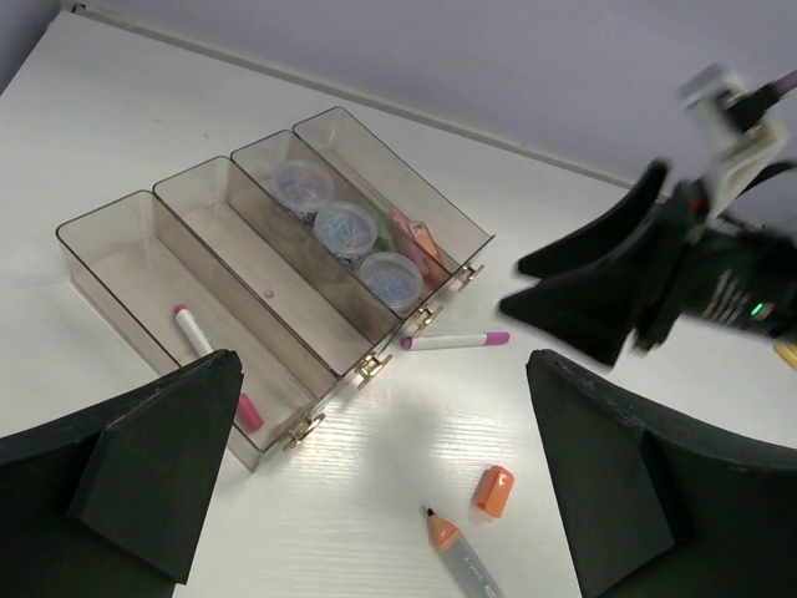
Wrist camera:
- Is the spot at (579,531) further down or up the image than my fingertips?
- Down.
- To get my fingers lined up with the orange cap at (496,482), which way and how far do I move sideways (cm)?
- Right by 8.8 centimetres.
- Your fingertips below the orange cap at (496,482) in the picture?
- No.
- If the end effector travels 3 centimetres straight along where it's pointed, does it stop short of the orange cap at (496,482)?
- Yes.
